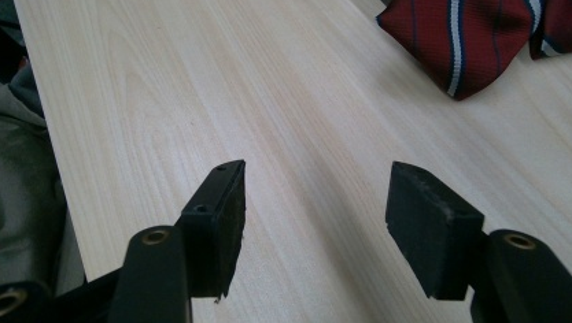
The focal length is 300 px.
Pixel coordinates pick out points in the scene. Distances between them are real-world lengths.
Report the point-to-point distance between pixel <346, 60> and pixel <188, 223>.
approx. 0.137 m

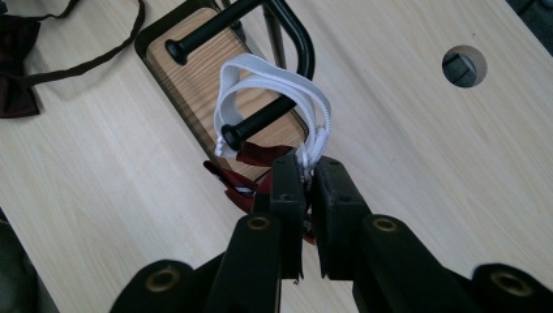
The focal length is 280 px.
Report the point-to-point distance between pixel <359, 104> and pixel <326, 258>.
approx. 0.263 m

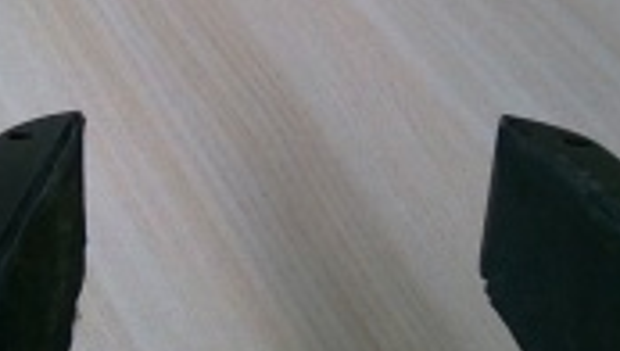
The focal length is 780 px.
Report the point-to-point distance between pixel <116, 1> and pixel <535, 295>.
approx. 0.124 m

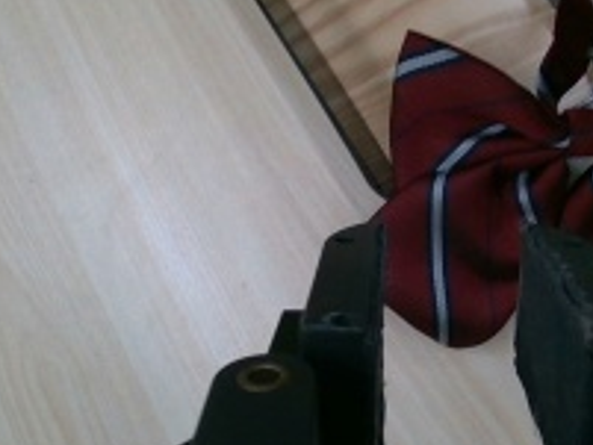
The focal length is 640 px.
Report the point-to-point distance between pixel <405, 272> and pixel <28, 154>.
approx. 0.179 m

